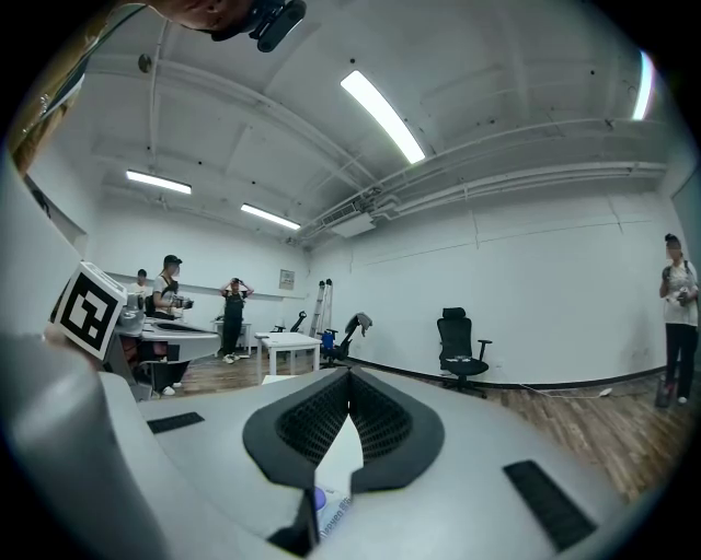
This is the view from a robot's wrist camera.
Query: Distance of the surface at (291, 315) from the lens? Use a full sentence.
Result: The range from the camera to the surface at (291, 315) is 177.2 inches.
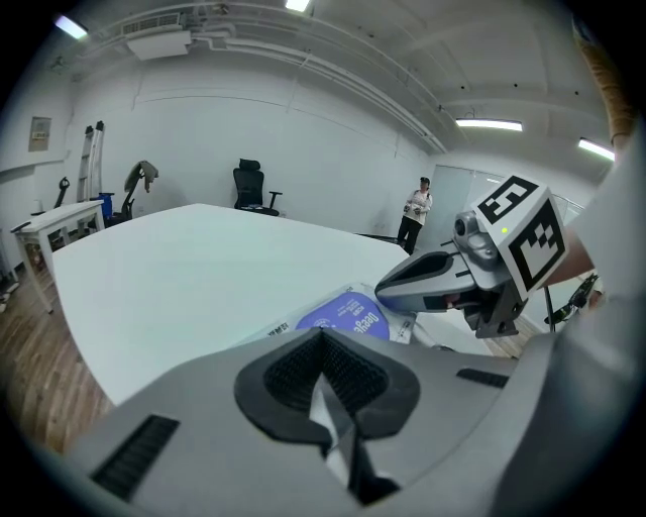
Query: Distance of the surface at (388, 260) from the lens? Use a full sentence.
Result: The range from the camera to the surface at (388, 260) is 16.1 inches.
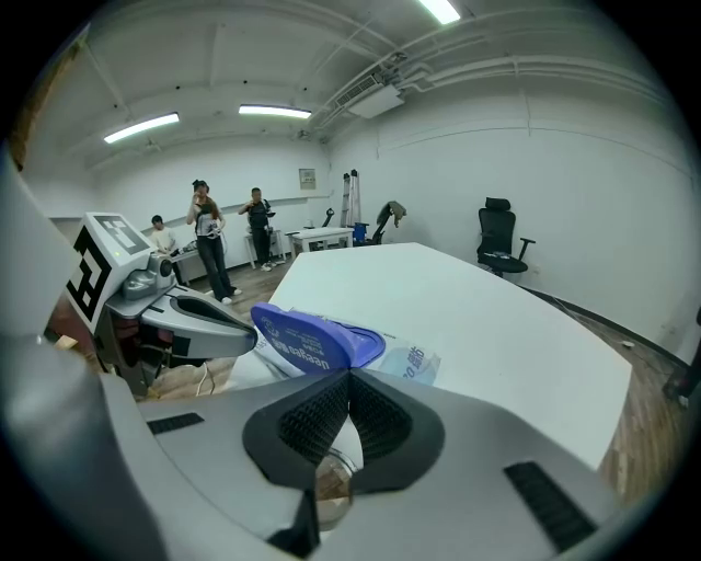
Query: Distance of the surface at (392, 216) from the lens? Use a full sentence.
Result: The range from the camera to the surface at (392, 216) is 121.6 inches.
